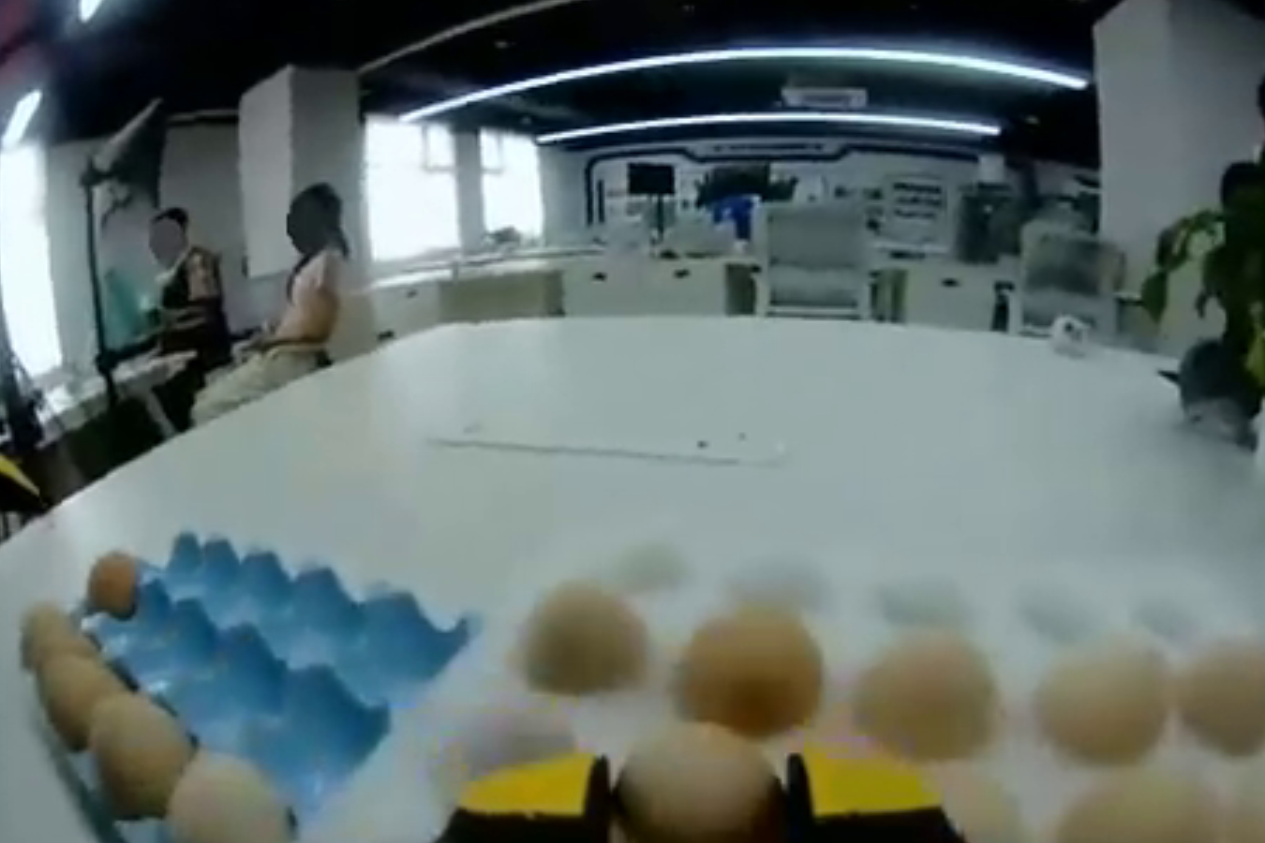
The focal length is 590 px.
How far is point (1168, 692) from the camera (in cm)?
11.6
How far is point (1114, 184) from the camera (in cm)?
246.8
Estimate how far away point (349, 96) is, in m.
3.17
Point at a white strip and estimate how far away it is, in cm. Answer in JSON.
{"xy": [574, 136], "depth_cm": 574.7}
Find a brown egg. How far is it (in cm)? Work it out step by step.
Position in the image: (751, 664)
Edge pixels: (685, 648), (820, 690)
Size in pixels = sqrt((820 - 685)^2 + (690 - 648)^2) = 141 px
True size ≈ 3.8 cm
Distance from the camera = focal length * true size / size in pixels = 590 * 3.8 / 141 = 15.9 cm
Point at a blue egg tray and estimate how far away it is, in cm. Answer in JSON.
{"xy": [288, 672], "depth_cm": 15.8}
